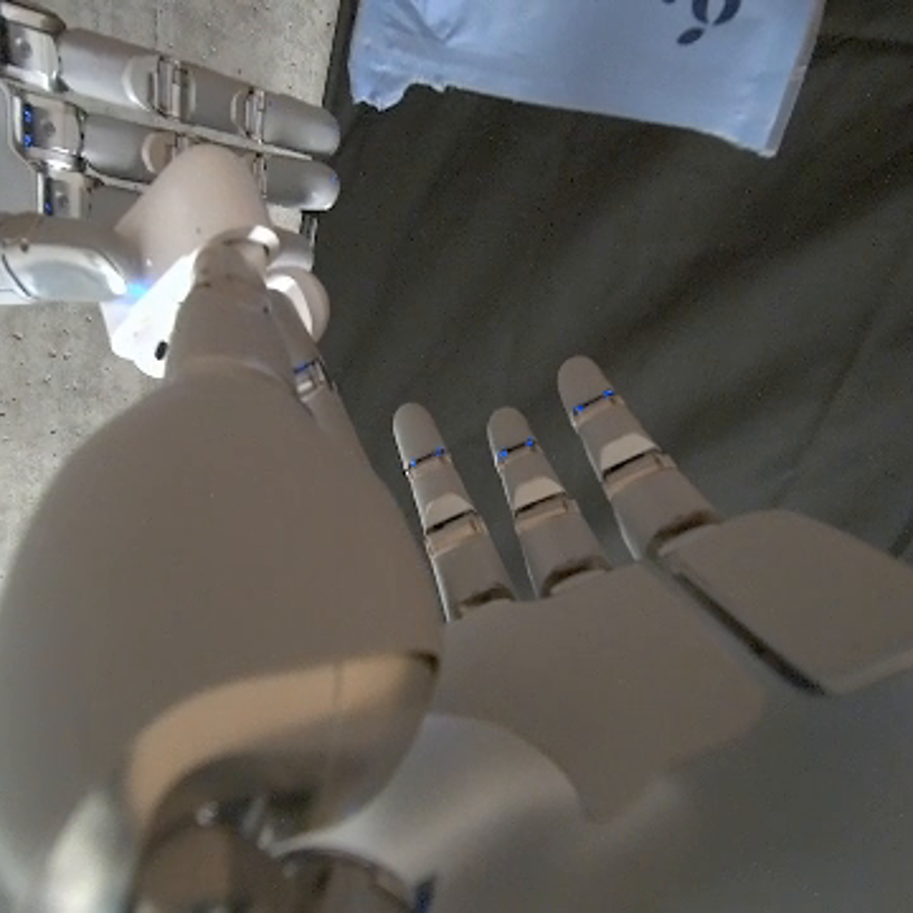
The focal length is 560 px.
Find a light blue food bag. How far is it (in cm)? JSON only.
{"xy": [693, 64], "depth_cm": 14.3}
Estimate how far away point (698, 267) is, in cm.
48.1
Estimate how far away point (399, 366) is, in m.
0.73
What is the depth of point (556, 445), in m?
0.60
